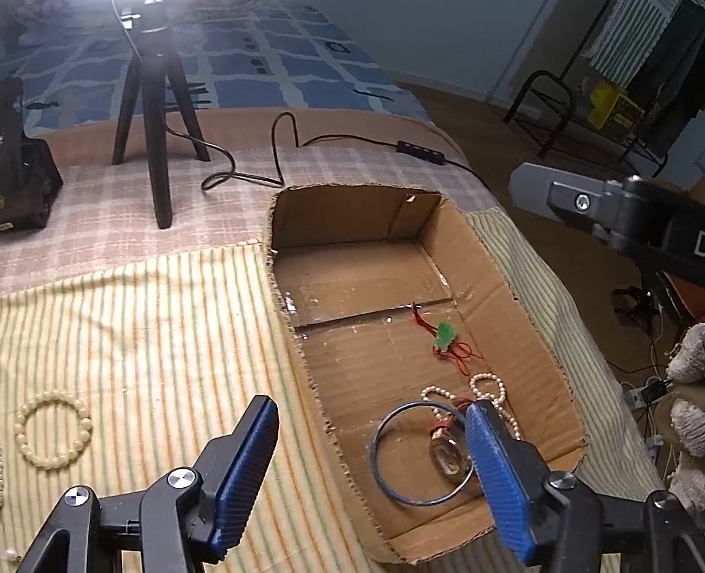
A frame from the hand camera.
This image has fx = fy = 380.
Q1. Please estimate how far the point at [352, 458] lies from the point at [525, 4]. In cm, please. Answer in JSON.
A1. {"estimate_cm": 218.8}

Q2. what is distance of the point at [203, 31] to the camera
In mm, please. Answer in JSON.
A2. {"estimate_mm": 728}

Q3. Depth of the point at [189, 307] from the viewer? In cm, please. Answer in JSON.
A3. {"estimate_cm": 26.8}

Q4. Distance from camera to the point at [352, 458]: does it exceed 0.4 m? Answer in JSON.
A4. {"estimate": false}

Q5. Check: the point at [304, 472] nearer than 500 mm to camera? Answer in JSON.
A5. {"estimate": true}

